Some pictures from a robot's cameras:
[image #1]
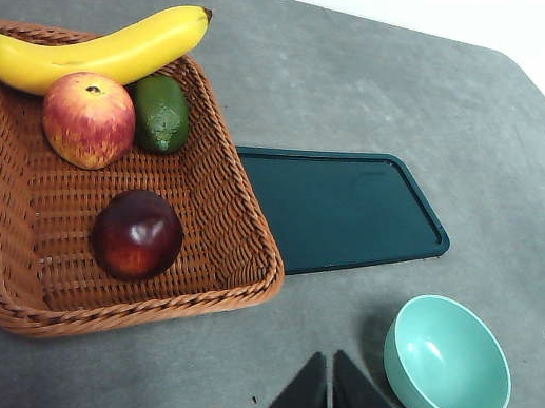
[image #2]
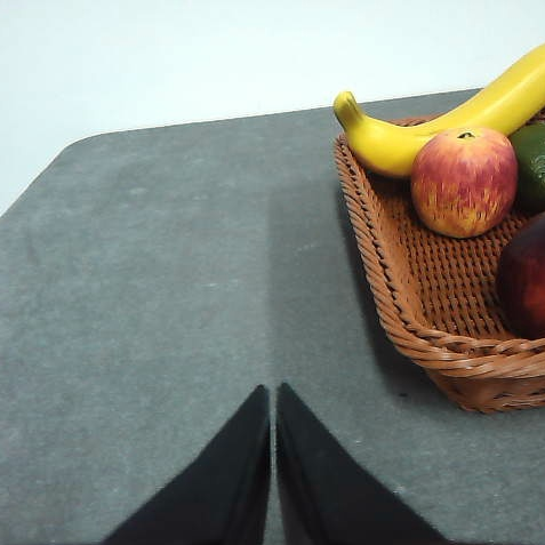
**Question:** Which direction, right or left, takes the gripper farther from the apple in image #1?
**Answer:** right

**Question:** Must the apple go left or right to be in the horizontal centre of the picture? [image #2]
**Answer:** left

